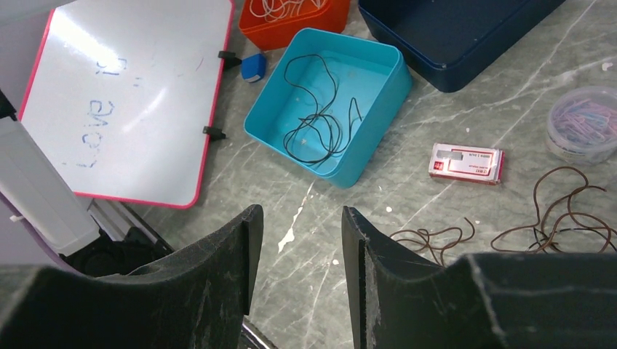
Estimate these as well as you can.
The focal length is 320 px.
[request] Ignoring the half of the frame that the small red-and-white packet at pixel column 461, row 163 is in, which half remains to look at, right or left?
[a] left
[b] right
[reply] a
[request] The small red-and-white packet at pixel column 461, row 163 would fall on which page of a book spread, right or left, if the image is printed as-is?
[a] right
[b] left
[reply] a
